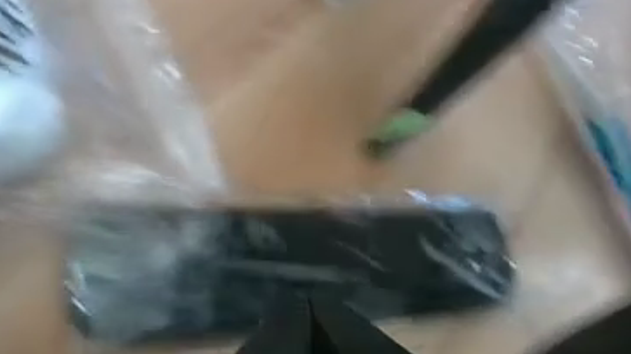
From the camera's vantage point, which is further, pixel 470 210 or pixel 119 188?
pixel 470 210

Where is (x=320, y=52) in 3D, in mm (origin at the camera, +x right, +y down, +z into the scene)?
(1, -33, 155)

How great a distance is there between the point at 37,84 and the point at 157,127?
1.22 inches

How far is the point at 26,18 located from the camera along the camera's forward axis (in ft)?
0.331

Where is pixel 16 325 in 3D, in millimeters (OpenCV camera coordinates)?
(-53, 26, 94)

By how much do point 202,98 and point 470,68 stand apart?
2.53 inches

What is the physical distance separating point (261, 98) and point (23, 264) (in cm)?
6.8

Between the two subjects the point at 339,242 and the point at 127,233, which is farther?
the point at 339,242

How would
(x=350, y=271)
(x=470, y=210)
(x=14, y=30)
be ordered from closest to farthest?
(x=14, y=30)
(x=350, y=271)
(x=470, y=210)

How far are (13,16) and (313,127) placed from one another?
0.075 m

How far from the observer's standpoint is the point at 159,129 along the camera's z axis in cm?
12.1

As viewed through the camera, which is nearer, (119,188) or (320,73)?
(119,188)

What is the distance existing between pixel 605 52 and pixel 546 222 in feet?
0.320

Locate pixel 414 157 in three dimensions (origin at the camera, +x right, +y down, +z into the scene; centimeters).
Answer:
(2.8, -0.5, 16.5)

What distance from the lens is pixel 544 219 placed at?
7.60 inches

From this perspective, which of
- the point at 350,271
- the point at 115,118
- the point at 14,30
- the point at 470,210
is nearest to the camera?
the point at 14,30

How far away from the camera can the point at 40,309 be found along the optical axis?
97 millimetres

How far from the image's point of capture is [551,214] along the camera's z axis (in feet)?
0.643

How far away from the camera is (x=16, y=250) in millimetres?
97

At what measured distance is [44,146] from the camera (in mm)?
93

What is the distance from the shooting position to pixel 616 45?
25.6 cm

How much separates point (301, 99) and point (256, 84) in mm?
13

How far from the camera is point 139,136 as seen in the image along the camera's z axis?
4.65 inches
